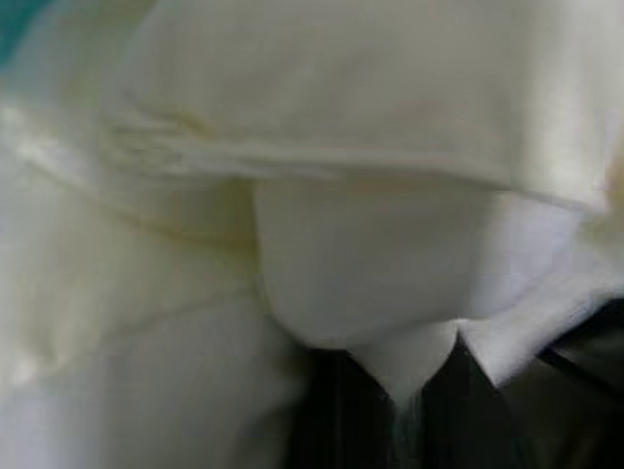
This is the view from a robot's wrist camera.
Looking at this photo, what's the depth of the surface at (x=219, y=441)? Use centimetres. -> about 7 cm
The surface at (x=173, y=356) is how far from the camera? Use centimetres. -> about 7 cm
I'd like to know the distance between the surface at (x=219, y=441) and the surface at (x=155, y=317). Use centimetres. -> about 2 cm
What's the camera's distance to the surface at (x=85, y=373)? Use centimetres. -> about 7 cm
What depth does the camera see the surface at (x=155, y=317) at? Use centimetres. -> about 7 cm
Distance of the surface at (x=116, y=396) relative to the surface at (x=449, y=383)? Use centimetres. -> about 4 cm
